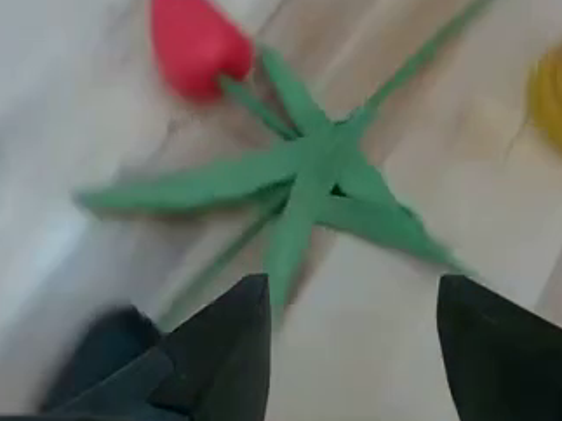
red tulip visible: Y
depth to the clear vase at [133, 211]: clear vase not visible
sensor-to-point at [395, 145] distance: 24.3cm
